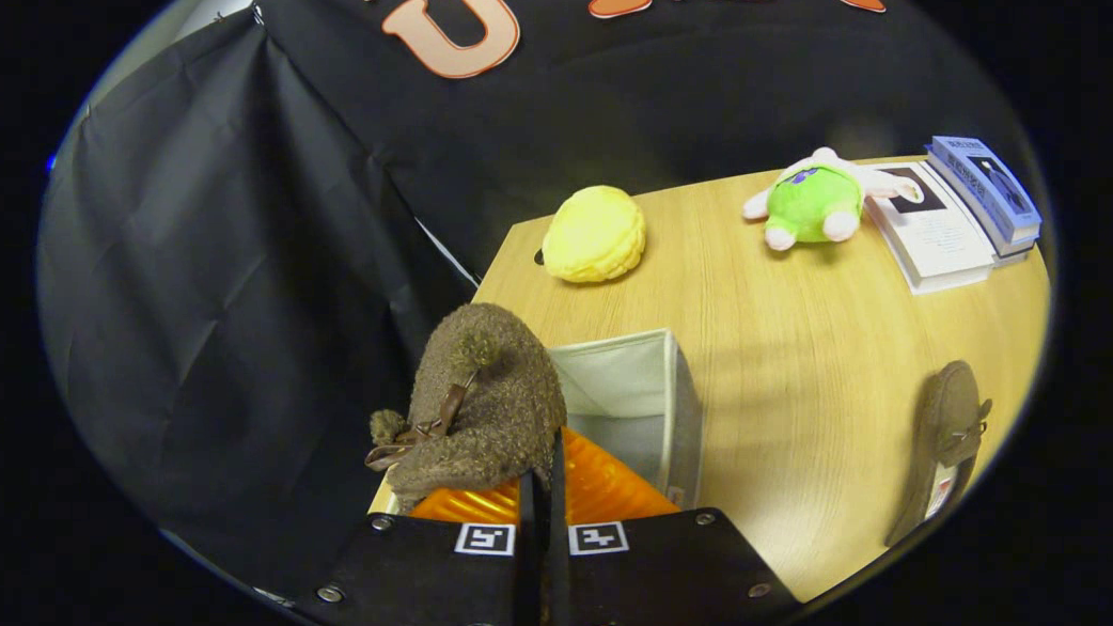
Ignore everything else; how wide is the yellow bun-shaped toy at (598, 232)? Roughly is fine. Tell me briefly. About 14 centimeters.
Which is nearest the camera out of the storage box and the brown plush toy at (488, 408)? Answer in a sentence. The brown plush toy is nearer the lens.
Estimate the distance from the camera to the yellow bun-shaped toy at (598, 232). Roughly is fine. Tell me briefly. 46 centimeters from the camera.
